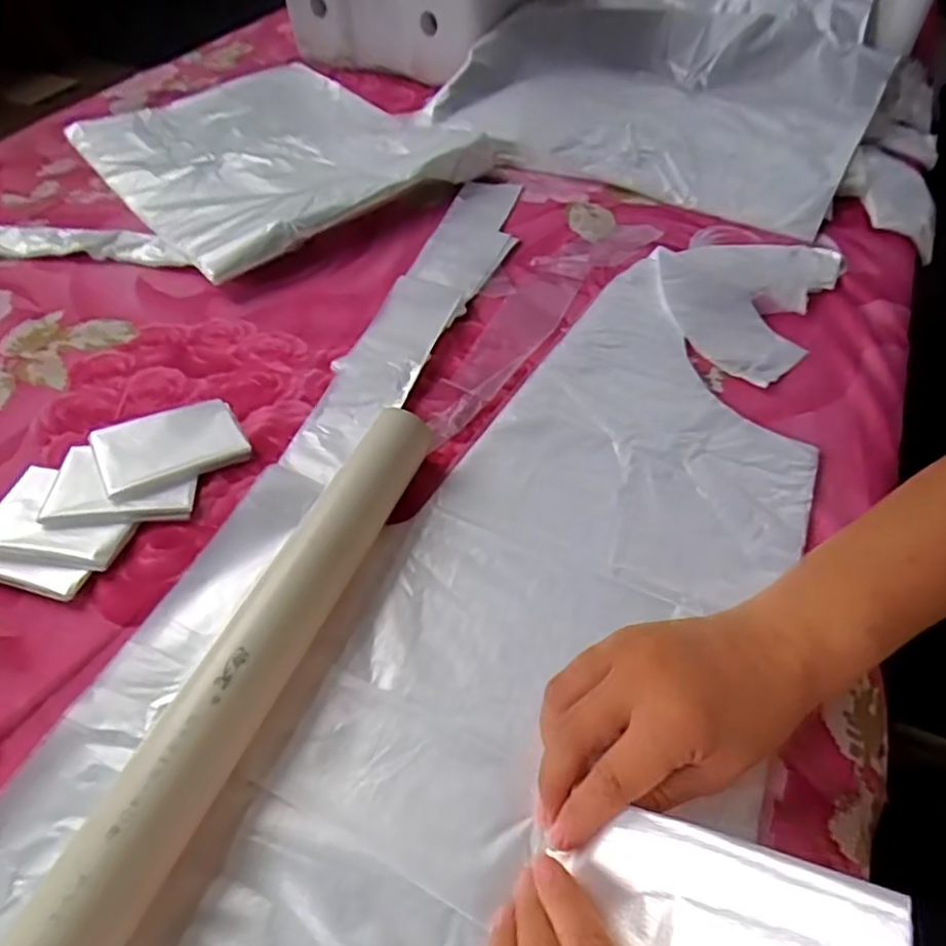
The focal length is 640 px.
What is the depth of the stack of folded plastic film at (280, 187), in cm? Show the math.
Edge pixels: (66, 131), (491, 163)
True size ≈ 44.9 cm
Apparent size = √((491 - 66)² + (163 - 131)²) = 426 px
Distance from the camera = focal length · true size / apparent size = 640 · 44.9 / 426 = 67.5 cm
